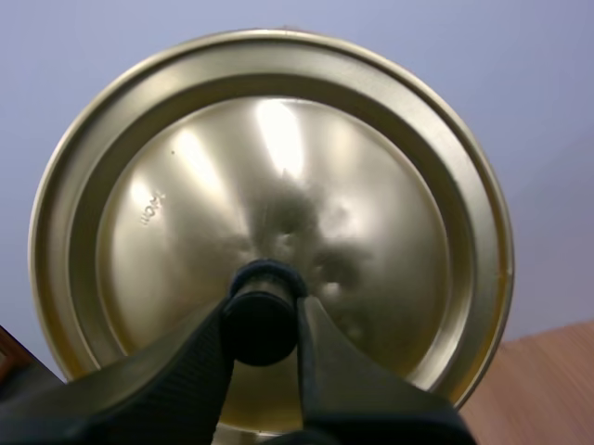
Pixel 567,29 is how far from the camera (cm)? Number only.
35.5
How much distance separates the camera from pixel 109,25 (cm)? Number only.
32.1
Depth ordering question: pixel 264,352 in front of pixel 49,108 relative to the camera?
Yep
Depth estimate for pixel 511,83, please. Use cm. Number only.
37.7
